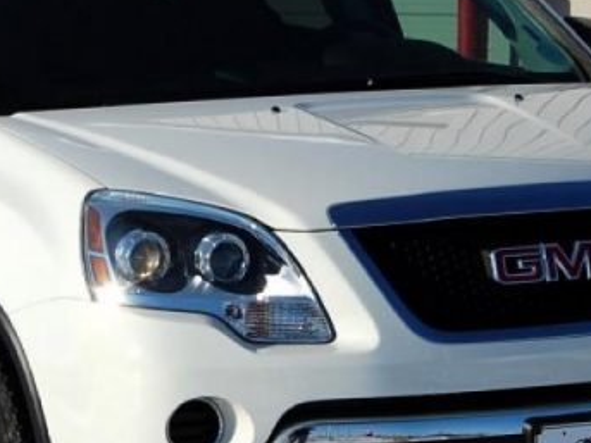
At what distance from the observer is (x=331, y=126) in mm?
4720

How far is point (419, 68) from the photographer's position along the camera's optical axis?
17.7ft

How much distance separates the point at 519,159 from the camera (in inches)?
176

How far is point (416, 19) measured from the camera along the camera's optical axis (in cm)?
574

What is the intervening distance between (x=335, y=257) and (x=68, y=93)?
108cm

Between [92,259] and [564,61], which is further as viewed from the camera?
[564,61]

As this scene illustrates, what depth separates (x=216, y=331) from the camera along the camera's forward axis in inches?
164

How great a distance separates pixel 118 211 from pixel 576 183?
0.85m

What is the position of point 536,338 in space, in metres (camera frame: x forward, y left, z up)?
(4.24, -0.43, -0.21)

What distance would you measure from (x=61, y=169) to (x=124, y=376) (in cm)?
52

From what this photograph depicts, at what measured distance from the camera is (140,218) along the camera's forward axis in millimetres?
4305

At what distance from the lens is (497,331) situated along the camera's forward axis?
4.23 metres

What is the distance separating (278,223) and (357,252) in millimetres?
151

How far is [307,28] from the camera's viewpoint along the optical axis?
18.0 ft

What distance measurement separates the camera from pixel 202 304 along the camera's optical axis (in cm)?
419

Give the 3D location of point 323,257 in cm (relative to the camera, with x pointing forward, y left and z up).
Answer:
(419, -5, -6)

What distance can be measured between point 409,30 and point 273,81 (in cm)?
54

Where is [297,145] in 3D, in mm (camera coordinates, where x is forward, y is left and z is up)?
(4540, -3, 146)

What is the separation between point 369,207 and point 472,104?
85 cm
